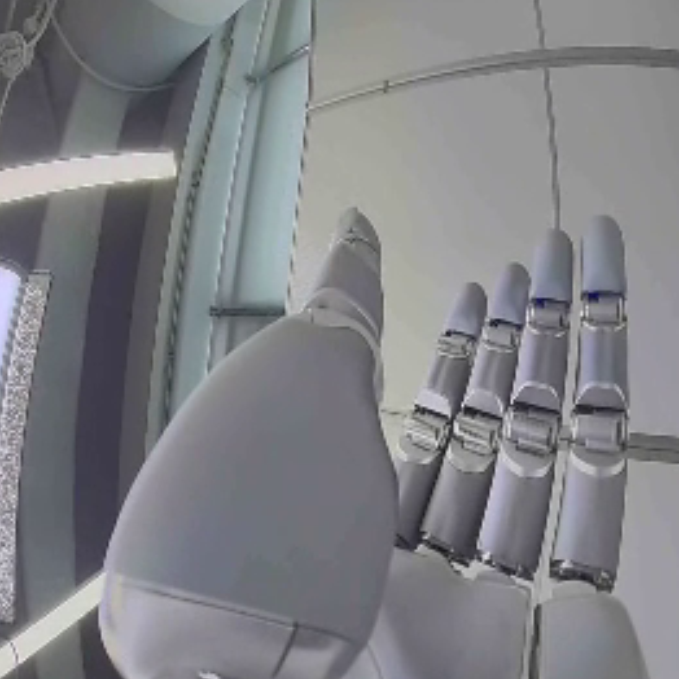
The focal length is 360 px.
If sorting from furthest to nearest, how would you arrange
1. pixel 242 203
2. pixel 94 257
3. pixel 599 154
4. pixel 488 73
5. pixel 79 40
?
pixel 242 203 → pixel 94 257 → pixel 79 40 → pixel 488 73 → pixel 599 154

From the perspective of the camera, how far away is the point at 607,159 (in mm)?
677

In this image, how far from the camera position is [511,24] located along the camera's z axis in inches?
31.26

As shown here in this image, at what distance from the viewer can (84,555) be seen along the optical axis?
5.229 ft

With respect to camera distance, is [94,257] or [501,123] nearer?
[501,123]

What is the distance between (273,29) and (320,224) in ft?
4.846

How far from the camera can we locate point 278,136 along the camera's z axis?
182.2 cm

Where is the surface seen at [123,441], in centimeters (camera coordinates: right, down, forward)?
(-124.5, 46.8, 176.8)

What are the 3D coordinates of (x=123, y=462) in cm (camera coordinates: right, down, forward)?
(-125.3, 56.7, 176.5)

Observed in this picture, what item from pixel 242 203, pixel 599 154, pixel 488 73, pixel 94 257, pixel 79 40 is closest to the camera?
pixel 599 154

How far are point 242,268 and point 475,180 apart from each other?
143.5 centimetres

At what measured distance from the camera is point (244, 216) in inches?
77.43

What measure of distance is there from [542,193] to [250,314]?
1527mm

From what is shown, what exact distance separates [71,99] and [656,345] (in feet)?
7.788

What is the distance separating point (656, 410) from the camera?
0.602 meters

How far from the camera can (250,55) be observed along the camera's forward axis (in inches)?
74.91

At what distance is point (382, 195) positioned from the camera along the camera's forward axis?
104.8 cm

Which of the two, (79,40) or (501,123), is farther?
(79,40)

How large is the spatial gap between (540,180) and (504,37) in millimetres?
377

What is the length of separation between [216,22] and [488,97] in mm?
1205

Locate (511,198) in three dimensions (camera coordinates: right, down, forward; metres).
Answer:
(0.447, -0.296, 0.822)

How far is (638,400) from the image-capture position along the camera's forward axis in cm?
62.8

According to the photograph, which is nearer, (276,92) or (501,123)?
(501,123)
